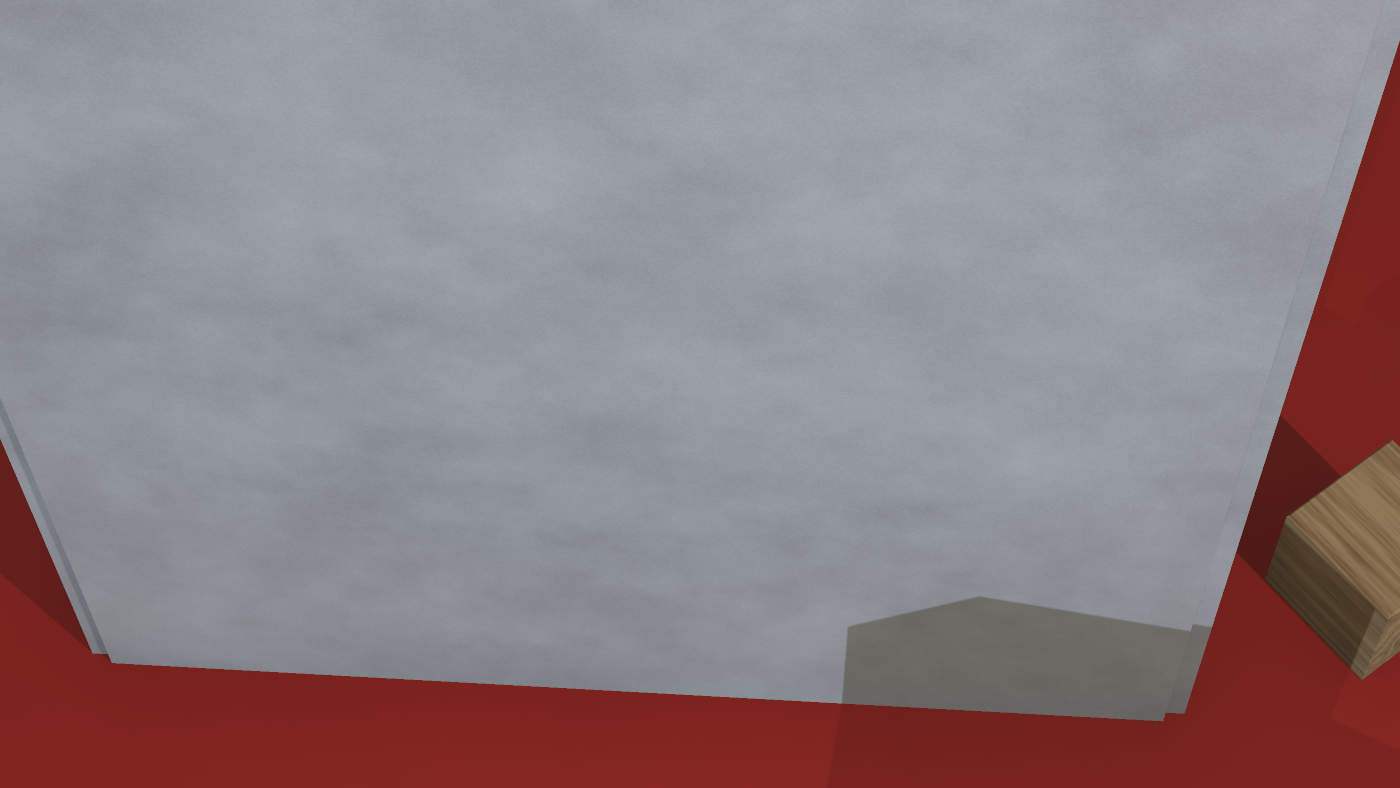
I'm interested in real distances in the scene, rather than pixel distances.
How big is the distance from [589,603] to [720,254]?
23.2 centimetres

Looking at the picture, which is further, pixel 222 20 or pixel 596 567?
pixel 596 567

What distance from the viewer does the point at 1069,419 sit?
909mm

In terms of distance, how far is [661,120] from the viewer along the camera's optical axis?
787 mm

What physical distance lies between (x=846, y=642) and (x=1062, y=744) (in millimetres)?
97

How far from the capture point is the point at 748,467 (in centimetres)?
94.8

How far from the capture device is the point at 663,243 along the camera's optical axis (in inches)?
33.01

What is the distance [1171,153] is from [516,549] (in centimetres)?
31.2

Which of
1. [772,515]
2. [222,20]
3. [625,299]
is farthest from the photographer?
[772,515]

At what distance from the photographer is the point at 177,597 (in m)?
1.057

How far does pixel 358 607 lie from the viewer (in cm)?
105.5

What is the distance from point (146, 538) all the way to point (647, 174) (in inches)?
11.56

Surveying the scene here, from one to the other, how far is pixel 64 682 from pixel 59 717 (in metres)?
0.014

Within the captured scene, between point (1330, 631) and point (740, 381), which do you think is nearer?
point (740, 381)

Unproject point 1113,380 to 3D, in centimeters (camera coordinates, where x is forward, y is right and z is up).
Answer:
(88.7, 12.3, 0.4)

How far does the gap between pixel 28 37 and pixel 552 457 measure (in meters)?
0.245

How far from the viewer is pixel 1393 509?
1.078 meters

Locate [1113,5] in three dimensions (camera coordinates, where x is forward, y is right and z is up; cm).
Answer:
(73.3, 10.2, 9.5)

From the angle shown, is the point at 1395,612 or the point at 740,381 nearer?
the point at 740,381

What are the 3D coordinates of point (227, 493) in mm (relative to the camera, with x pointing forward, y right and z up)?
(986, -156, -33)

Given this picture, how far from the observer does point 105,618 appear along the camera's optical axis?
1.076 metres

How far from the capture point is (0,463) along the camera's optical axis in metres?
1.153

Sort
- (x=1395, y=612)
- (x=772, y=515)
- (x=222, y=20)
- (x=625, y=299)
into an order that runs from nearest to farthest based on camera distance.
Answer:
(x=222, y=20)
(x=625, y=299)
(x=772, y=515)
(x=1395, y=612)
